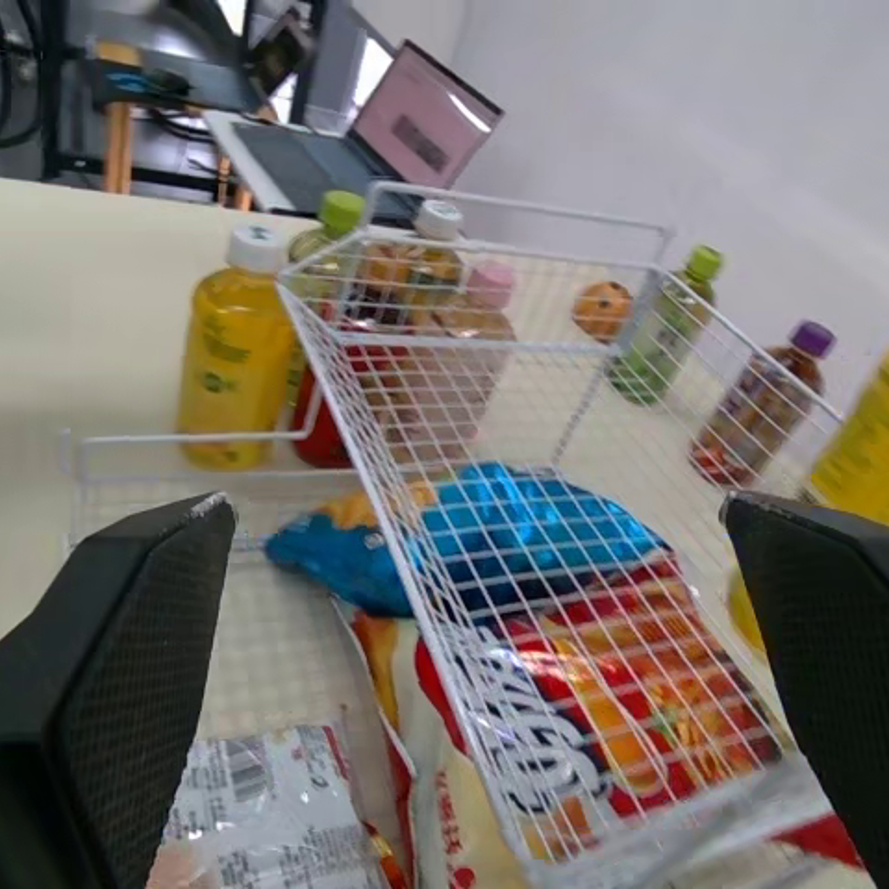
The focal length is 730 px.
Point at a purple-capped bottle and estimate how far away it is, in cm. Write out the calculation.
Location: (736, 458)
Endpoints: (710, 481), (822, 326)
Size in pixels = sqrt((822 - 710)^2 + (481 - 326)^2) = 191 px
Real size: about 15.2 cm
Distance = focal length * real size / size in pixels = 730 * 15.2 / 191 = 58.1 cm
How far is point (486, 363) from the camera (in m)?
0.462
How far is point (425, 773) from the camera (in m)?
0.292
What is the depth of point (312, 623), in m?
0.386
